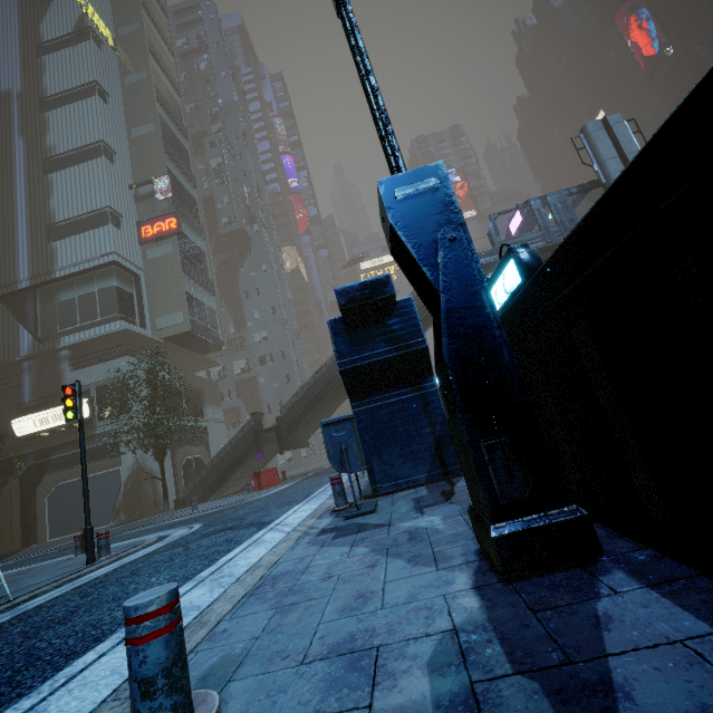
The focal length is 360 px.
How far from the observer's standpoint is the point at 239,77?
62.7 m

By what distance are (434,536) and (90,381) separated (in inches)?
1059

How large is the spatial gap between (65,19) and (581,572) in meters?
49.3

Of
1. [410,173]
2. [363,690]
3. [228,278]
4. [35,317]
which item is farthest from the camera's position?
[228,278]

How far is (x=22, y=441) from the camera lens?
23.3 meters

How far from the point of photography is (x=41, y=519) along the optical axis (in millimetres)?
21812

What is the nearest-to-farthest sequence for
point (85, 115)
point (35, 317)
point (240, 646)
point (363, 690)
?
point (363, 690)
point (240, 646)
point (35, 317)
point (85, 115)

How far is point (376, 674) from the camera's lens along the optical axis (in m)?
1.66

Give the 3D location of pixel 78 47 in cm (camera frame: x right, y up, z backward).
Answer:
(-2313, 2578, -2981)

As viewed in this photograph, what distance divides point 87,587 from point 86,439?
856 inches

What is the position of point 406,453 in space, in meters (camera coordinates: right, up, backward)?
(0.96, -1.83, -6.73)

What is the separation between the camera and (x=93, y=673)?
2.45 m

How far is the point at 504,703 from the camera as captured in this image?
1316mm

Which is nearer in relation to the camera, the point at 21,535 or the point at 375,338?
the point at 375,338

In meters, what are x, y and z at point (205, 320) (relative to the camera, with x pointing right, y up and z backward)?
(-12.79, 3.05, -30.42)

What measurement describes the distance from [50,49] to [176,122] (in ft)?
33.1

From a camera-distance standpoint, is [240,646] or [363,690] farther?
[240,646]

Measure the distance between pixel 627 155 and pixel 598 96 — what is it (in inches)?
2817

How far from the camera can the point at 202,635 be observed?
8.35 feet

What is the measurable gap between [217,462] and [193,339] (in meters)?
11.8

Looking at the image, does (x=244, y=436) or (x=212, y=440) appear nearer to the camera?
(x=244, y=436)

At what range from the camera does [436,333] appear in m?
3.20

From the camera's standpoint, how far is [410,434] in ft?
22.3
